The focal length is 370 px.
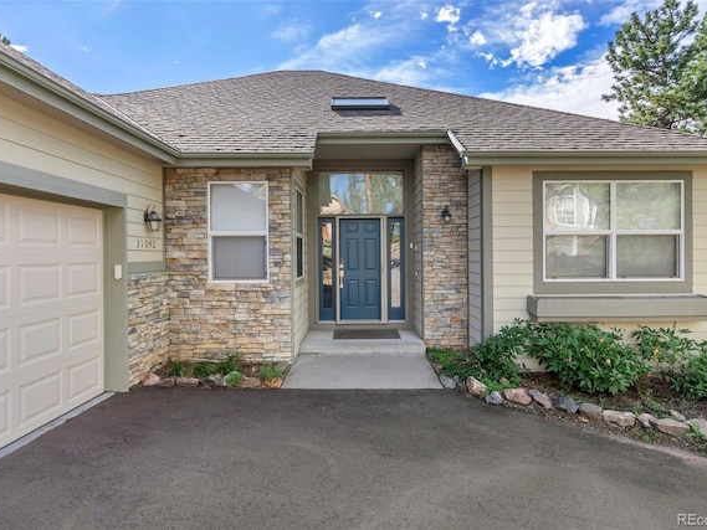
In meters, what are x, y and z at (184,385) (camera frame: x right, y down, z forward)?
(-2.00, 1.43, 4.39)

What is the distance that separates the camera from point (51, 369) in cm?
350

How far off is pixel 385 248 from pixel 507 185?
98.3 inches

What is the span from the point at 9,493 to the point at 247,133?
4.62 metres

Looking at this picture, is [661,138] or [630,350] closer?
[630,350]

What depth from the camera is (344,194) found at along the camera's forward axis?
6.73 m

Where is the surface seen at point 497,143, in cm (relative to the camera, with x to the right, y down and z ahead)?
(192, -162, 483)

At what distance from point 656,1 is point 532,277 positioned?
11.2 metres

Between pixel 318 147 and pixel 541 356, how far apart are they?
430cm

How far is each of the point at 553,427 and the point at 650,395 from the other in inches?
58.5

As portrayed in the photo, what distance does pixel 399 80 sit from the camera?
8.71m

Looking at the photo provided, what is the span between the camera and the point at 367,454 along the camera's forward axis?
2916 millimetres

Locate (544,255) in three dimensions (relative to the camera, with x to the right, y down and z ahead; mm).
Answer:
(2557, -133, 4833)

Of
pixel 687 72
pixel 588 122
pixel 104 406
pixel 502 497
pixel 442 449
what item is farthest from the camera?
pixel 687 72

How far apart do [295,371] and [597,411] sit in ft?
11.1

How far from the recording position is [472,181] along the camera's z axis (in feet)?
17.6

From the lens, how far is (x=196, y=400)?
158 inches

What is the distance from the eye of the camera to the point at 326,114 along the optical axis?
20.7ft

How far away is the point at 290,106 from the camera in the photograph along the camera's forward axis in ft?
22.0

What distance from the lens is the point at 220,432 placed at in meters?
3.30

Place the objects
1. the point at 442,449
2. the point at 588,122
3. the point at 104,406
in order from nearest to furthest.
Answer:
1. the point at 442,449
2. the point at 104,406
3. the point at 588,122

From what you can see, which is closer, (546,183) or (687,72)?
(546,183)

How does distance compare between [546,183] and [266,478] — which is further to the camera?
[546,183]
